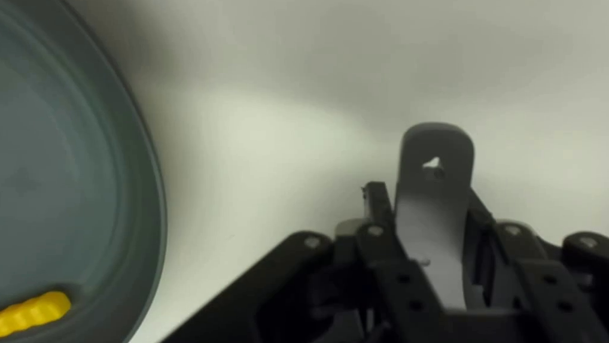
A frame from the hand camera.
The 3D distance between the spot at pixel (398,328) and the spot at pixel (210,101) comes to 0.154 meters.
The z-distance from the camera to the spot at pixel (225,163) is 0.221 meters.
The direct distance between the spot at pixel (551,215) and the spot at pixel (225,163) works out to 0.172 meters.
